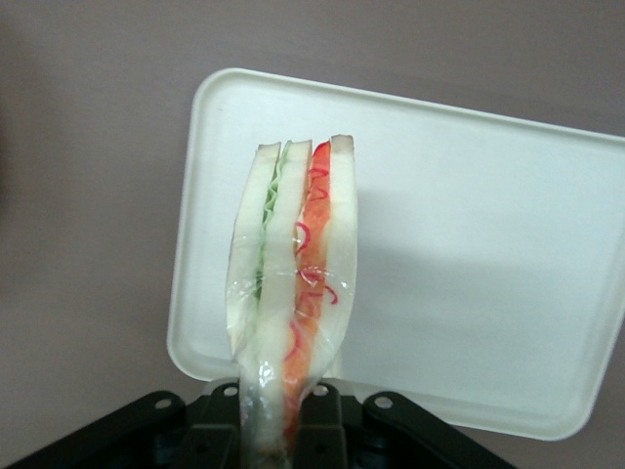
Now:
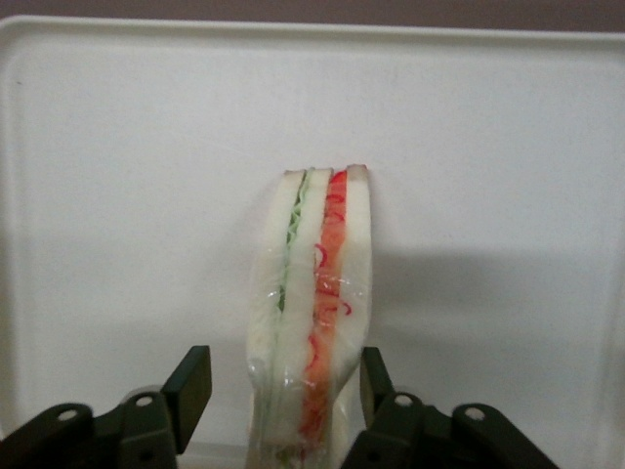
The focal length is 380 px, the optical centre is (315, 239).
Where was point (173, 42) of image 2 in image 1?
[332, 96]
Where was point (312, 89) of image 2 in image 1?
[422, 140]
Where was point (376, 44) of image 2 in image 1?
[468, 116]
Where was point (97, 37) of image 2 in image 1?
[280, 85]
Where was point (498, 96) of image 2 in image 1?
[542, 160]
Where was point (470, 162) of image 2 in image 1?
[517, 201]
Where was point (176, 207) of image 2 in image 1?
hidden
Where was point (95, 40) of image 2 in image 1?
[278, 87]
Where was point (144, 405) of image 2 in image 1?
on the gripper
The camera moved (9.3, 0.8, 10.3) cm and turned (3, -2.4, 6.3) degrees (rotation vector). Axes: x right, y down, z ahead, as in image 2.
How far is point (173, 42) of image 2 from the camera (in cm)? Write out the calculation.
Same point in image 1: (332, 96)
Lens distortion: small
Without the rotation = (332, 96) rotated by (-3, 2.4, -6.3) degrees = (333, 116)
Parallax in x = 333 - 173 = 160 px
Pixels from centre = 333 - 315 = 18 px
Depth = (focal length · move right - pixels from centre · move ahead) / parallax = (380 · 9.3 - 18 · 10.3) / 160 = (3534 - 185.4) / 160 = 3348.6 / 160 = 20.9 cm
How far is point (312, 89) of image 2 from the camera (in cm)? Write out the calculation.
Same point in image 1: (422, 140)
Lens distortion: small
Without the rotation = (422, 140) rotated by (-3, 2.4, -6.3) degrees = (427, 148)
Parallax in x = 427 - 312 = 115 px
Pixels from centre = 427 - 315 = 112 px
Depth = (focal length · move right - pixels from centre · move ahead) / parallax = (380 · 9.3 - 112 · 10.3) / 115 = (3534 - 1153.6) / 115 = 2380.4 / 115 = 20.7 cm
